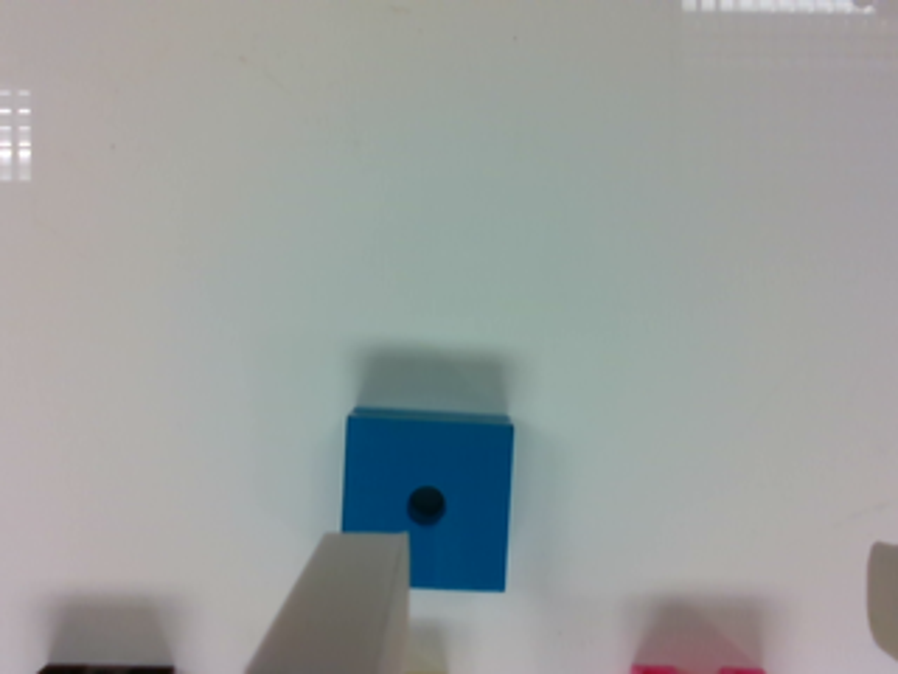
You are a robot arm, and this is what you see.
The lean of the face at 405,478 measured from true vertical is 89 degrees.
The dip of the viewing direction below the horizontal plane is 86 degrees.
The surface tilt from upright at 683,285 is 90 degrees.
